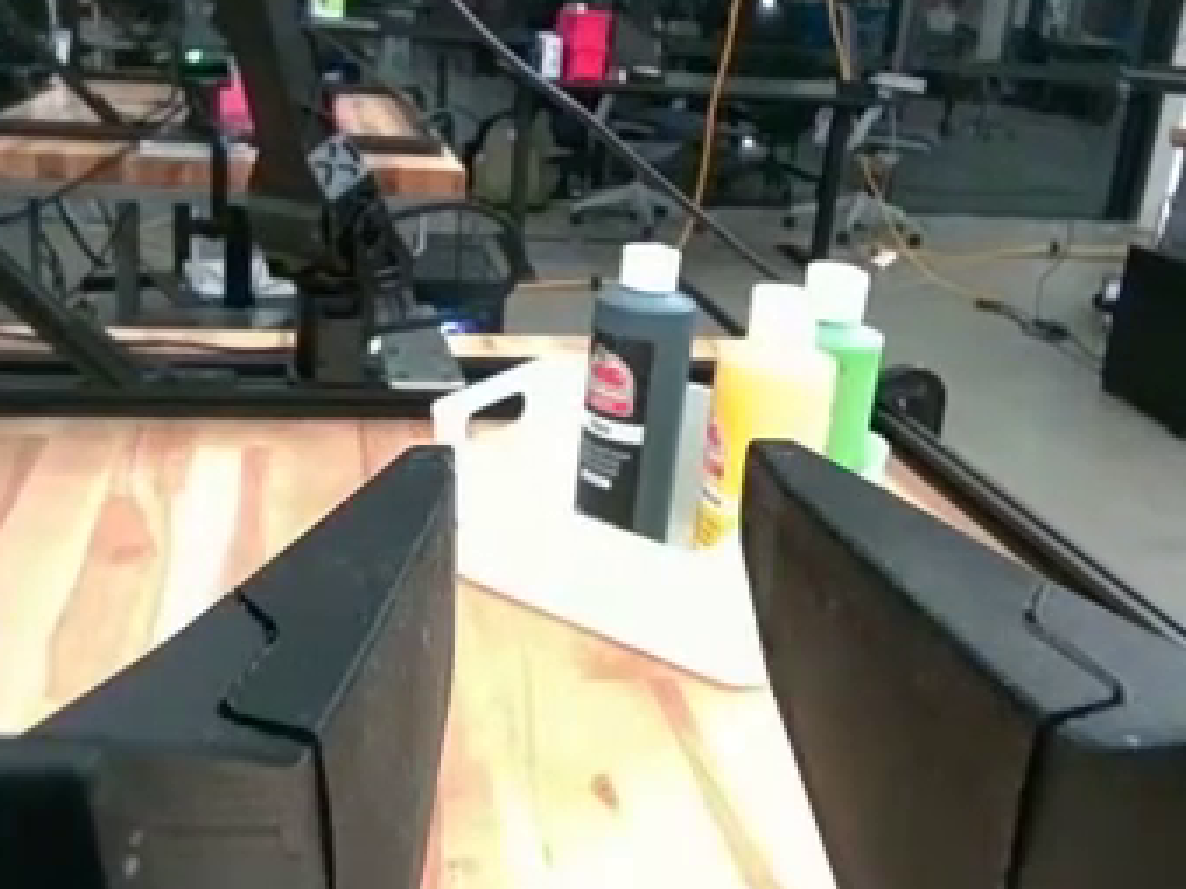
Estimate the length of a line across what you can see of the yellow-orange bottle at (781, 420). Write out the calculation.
Actual size ≈ 4.7 cm
Endpoints: (713, 412), (828, 426)
Size in pixels = √((828 − 713)² + (426 − 412)²) = 116 px
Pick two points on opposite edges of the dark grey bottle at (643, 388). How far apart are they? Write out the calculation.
Actual size ≈ 4.7 cm
Endpoints: (588, 385), (685, 392)
Size in pixels = √((685 − 588)² + (392 − 385)²) = 97 px
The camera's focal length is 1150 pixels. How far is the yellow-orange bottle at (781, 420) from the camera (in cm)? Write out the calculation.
Depth = focal length × actual size / size in pixels = 1150 × 4.7 / 116 = 46.6 cm
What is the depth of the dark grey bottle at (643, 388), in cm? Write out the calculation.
Depth = focal length × actual size / size in pixels = 1150 × 4.7 / 97 = 55.7 cm
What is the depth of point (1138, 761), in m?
0.056
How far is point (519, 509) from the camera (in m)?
0.522
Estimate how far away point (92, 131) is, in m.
1.693
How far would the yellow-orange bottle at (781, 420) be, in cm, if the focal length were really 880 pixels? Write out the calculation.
Depth = focal length × actual size / size in pixels = 880 × 4.7 / 116 = 35.7 cm
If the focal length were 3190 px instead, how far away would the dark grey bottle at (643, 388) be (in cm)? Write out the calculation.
Depth = focal length × actual size / size in pixels = 3190 × 4.7 / 97 = 154.6 cm
